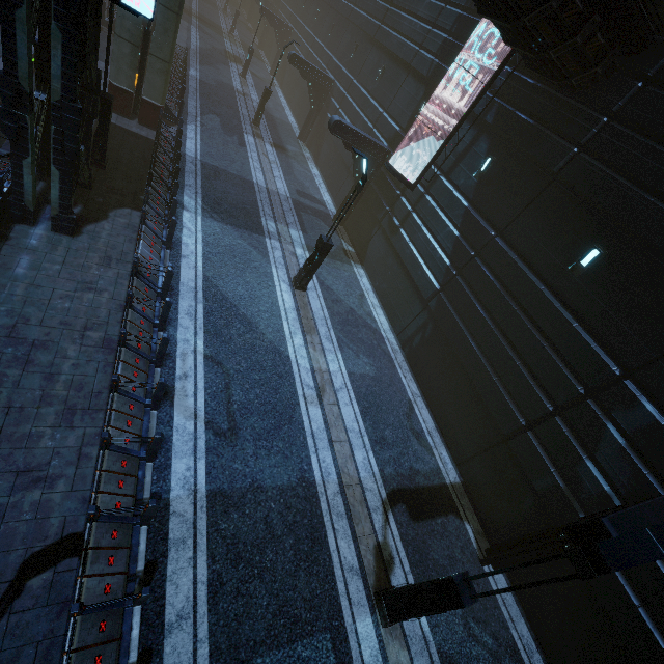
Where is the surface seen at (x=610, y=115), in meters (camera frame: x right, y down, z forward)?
(8.08, -6.27, 9.62)

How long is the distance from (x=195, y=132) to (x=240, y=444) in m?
18.0

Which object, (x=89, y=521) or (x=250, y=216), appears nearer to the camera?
(x=89, y=521)

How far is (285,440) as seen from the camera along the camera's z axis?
356 inches

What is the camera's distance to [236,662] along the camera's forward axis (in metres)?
5.77

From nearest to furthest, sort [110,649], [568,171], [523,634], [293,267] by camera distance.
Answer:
[110,649] → [523,634] → [568,171] → [293,267]

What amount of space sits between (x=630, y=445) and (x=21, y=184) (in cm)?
1646

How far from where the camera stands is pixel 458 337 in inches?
491

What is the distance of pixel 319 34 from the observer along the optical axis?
29797 millimetres

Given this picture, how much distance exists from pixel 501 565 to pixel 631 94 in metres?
13.8

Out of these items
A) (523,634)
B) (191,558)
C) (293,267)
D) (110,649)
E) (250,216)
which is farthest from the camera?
(250,216)

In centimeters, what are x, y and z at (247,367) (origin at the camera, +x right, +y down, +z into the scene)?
(-253, 107, 995)

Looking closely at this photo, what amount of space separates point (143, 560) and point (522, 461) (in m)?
9.92

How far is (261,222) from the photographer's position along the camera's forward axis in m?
15.9

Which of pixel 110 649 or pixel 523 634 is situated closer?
pixel 110 649

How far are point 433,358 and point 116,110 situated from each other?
18.0 metres

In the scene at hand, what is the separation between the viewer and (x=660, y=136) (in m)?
8.48

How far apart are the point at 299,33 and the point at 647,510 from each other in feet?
149

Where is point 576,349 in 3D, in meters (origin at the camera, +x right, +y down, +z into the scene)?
(6.80, 0.48, 9.23)

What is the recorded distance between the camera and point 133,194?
12320mm

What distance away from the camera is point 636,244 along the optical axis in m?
8.66

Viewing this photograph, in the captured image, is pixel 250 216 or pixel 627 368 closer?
pixel 627 368

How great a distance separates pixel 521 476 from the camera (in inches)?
397
